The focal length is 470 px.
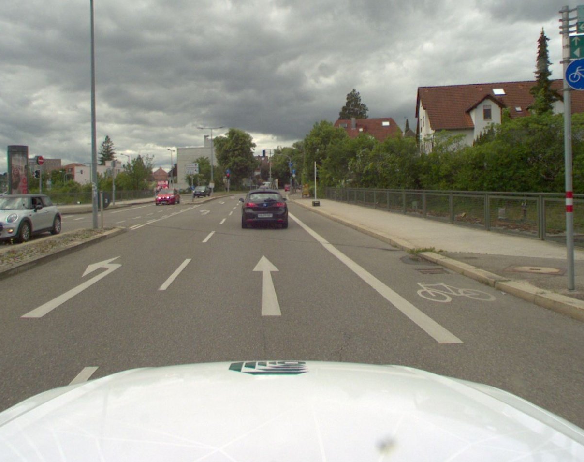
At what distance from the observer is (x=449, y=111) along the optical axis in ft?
150

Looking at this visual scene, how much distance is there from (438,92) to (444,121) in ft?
19.3

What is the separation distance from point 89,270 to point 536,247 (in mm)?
8925

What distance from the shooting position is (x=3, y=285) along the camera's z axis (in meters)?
7.24

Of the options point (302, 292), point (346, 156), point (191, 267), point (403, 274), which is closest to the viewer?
point (302, 292)

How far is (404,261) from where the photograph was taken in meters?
9.57

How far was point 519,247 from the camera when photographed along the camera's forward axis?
1032cm

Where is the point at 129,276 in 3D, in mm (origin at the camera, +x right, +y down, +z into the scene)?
(-2828, 766, 8003)

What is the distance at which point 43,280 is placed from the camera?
7.64 m

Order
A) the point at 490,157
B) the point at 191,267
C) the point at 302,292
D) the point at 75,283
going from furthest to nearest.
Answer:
1. the point at 490,157
2. the point at 191,267
3. the point at 75,283
4. the point at 302,292

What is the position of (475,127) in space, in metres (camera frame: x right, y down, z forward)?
(17.15, -9.74, 44.88)

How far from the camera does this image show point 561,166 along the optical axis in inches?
1273

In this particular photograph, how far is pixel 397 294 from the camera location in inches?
267

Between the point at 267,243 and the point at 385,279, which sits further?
the point at 267,243

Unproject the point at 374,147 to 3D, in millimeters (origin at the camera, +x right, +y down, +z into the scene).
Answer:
(6947, -7117, 40376)

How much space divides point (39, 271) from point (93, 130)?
25.2 ft

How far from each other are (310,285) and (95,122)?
424 inches

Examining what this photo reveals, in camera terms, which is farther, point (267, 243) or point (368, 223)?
point (368, 223)

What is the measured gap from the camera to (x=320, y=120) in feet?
161

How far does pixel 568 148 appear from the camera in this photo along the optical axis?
3273 centimetres

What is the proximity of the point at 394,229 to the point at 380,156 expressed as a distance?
27.5m

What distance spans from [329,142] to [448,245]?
37.9 metres
